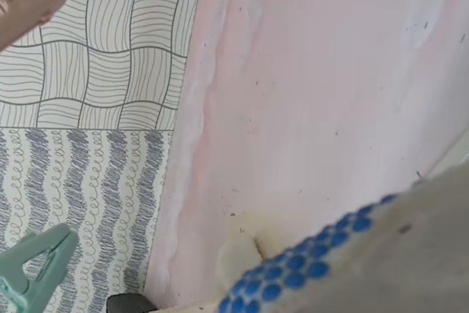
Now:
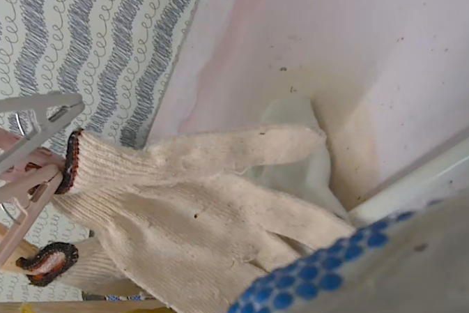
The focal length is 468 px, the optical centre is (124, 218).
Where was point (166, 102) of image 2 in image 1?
[157, 242]
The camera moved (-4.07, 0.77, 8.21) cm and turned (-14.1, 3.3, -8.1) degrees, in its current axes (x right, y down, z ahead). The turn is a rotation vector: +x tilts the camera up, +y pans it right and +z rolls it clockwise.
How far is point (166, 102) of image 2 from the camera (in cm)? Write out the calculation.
Same point in image 1: (157, 242)
Lens distortion: small, but non-square pixels can throw off triangulation
Depth ≈ 61.6 cm
